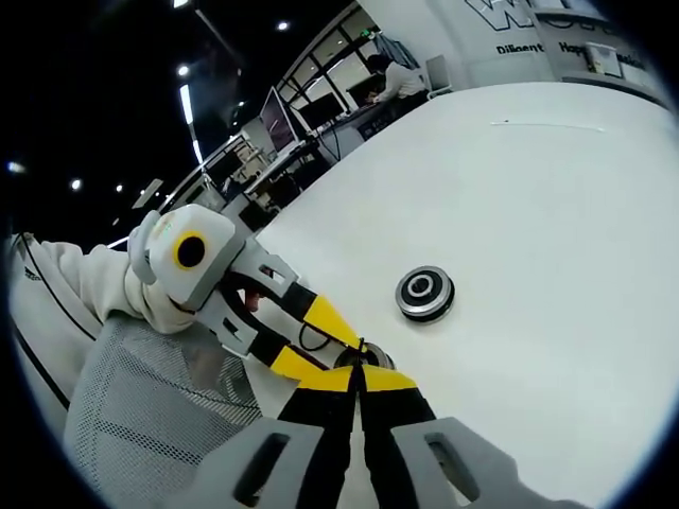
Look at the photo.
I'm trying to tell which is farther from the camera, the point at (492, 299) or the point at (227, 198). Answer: I think the point at (227, 198).
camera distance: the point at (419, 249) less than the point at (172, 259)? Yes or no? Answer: No
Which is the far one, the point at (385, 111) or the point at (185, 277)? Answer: The point at (385, 111), by depth.
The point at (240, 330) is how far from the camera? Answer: Approximately 14.2 cm.
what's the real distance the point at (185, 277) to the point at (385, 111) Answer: approx 226.4 cm
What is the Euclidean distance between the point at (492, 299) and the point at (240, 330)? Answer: It comes to 17.9 cm.
